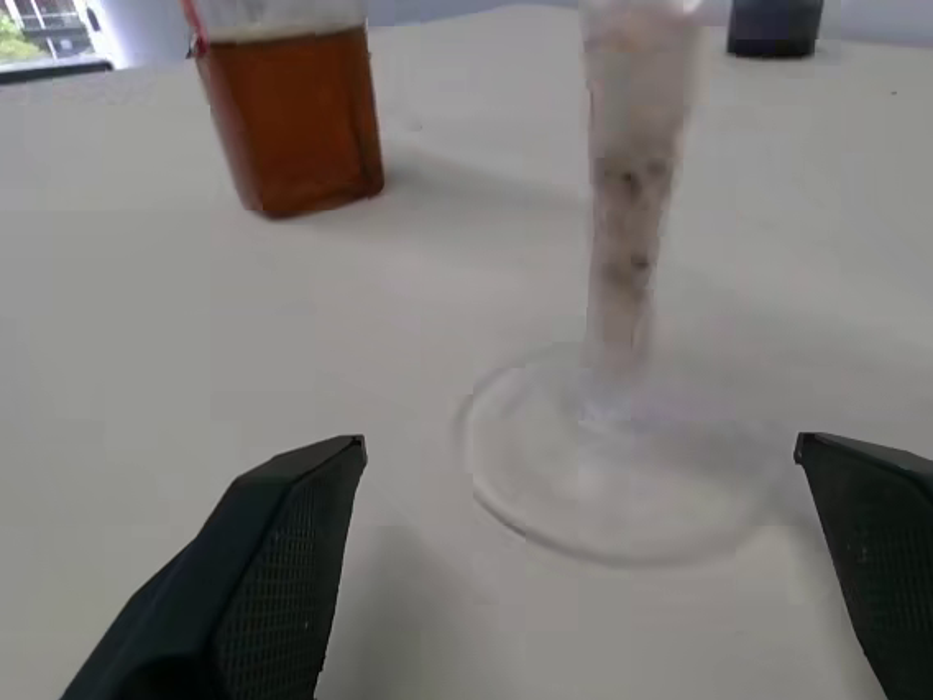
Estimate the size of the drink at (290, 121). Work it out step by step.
Actual span ≈ 6.7 cm
Edge pixels: (280, 38), (302, 212)
Span in the image = √((302 - 280)² + (212 - 38)²) = 175 px
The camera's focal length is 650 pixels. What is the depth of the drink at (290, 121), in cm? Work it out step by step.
Depth = focal length · actual span / span in the image = 650 · 6.7 / 175 = 24.9 cm
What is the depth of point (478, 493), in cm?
14.3
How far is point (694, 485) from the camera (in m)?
0.139
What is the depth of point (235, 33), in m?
0.234
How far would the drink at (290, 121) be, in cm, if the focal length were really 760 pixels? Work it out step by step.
Depth = focal length · actual span / span in the image = 760 · 6.7 / 175 = 29.1 cm
